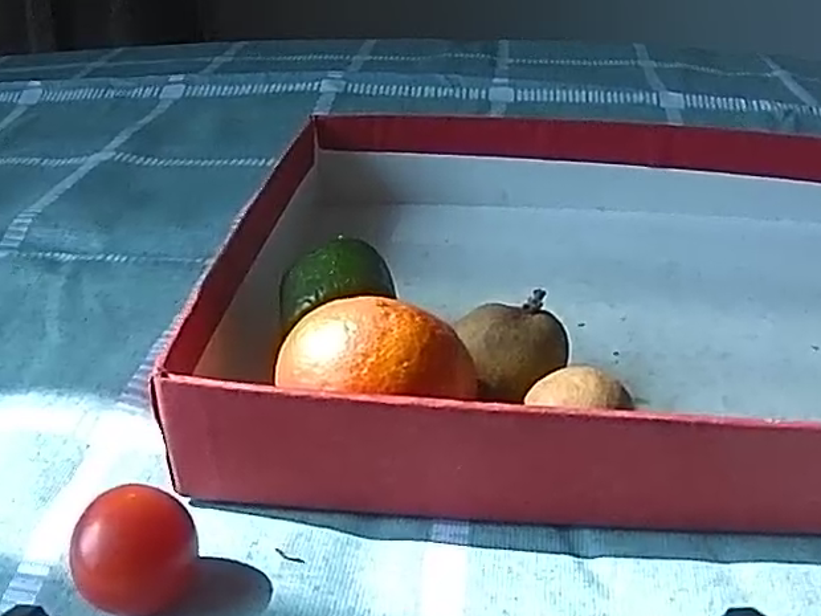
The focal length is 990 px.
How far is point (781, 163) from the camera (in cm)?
34.7
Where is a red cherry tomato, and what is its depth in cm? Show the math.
Pixel: (135, 541)
Edge pixels: (69, 551), (197, 551)
Size in the image = 197 − 69 = 128 px
Physical size ≈ 2.6 cm
Distance from the camera = focal length × physical size / size in the image = 990 × 2.6 / 128 = 20.1 cm
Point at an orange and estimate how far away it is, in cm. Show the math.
Pixel: (371, 343)
Edge pixels: (284, 340), (466, 350)
Size in the image = √((466 − 284)² + (350 − 340)²) = 182 px
Physical size ≈ 4.0 cm
Distance from the camera = focal length × physical size / size in the image = 990 × 4.0 / 182 = 21.8 cm
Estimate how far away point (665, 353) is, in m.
0.274
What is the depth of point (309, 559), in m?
0.208
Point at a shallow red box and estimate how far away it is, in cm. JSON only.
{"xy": [805, 314], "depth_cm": 29.3}
